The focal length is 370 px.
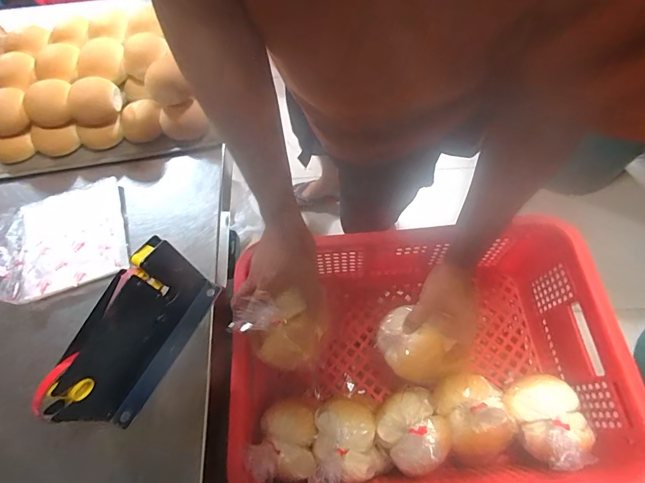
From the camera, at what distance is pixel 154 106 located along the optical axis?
655 millimetres

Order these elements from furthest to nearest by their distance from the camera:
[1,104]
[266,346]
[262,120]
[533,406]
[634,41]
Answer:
[1,104], [533,406], [266,346], [262,120], [634,41]

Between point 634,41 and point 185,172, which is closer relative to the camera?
point 634,41

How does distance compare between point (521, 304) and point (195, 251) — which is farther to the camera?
point (521, 304)

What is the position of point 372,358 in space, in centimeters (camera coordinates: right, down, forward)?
(9.3, 21.6, 68.0)

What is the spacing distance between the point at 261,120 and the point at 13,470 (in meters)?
0.548

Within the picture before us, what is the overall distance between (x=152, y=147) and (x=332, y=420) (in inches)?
21.67

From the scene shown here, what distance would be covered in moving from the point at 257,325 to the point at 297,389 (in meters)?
0.322

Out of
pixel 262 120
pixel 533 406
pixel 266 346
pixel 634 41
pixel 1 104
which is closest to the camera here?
pixel 634 41

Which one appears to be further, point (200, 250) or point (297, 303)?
point (200, 250)

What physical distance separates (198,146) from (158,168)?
0.079 meters

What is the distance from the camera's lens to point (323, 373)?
0.674 meters

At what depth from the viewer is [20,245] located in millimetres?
580

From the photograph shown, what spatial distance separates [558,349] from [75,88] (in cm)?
91.4

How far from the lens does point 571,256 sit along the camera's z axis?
1.819ft

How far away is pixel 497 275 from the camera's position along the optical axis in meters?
0.738

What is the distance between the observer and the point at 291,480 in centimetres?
47.8

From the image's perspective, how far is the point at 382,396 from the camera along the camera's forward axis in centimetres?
64.7

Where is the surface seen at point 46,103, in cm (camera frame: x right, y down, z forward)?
(-48.3, -24.2, 64.4)

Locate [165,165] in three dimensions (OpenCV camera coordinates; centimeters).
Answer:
(-27.7, -13.5, 64.9)

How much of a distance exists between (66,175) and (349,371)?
62.0 centimetres

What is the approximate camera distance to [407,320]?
1.798 feet

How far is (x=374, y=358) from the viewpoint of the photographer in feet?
2.230
